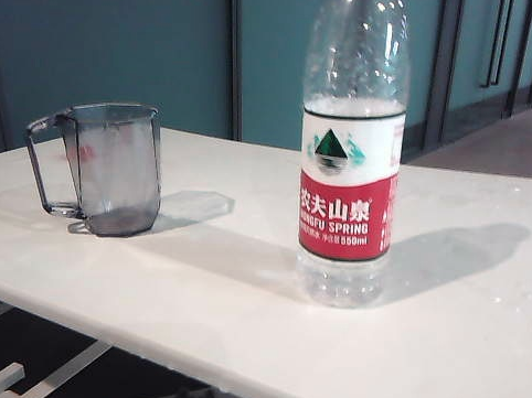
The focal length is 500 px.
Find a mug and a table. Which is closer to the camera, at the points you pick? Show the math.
Mug: pixel (112, 168), depth ≈ 40.4 cm
Table: pixel (508, 318), depth ≈ 32.4 cm
Compare the depths: 32.4 < 40.4
Answer: table
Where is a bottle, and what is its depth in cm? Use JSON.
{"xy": [352, 140], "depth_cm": 28.6}
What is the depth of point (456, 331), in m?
0.309
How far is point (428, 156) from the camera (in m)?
3.368
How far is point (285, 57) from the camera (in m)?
2.220
